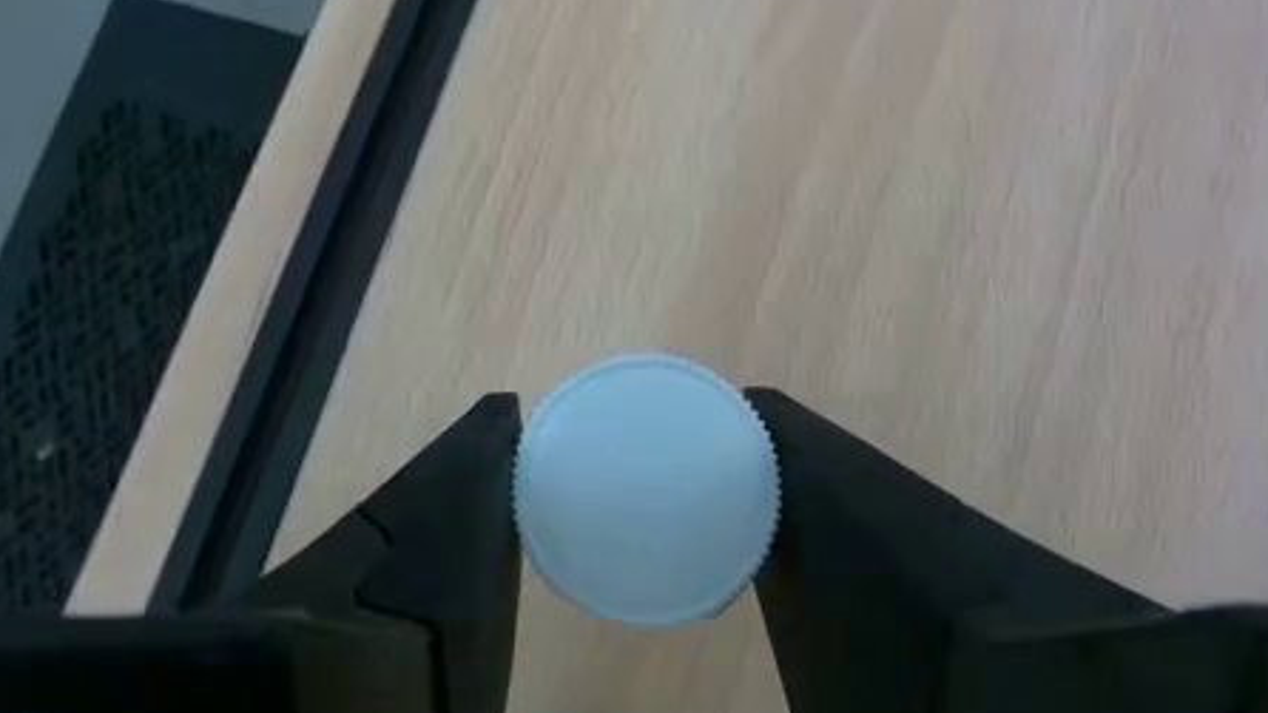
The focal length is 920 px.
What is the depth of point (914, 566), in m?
0.064
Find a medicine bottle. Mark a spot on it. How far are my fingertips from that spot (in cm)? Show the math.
Where the fingertips would meet: at (626, 437), depth ≈ 11.0 cm
Medicine bottle: at (649, 487), depth ≈ 8.6 cm
Forward = object depth − fingertip depth = 8.6 − 11.0 = -2.4 cm
Right of the fingertips ≈ 0.0 cm
Down from the fingertips ≈ 0.1 cm
Total distance = √(forward² + right² + down²) = √((-2.4)² + 0.0² + 0.1²) = 2.4 cm
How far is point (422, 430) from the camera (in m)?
0.159
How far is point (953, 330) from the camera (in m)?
0.152
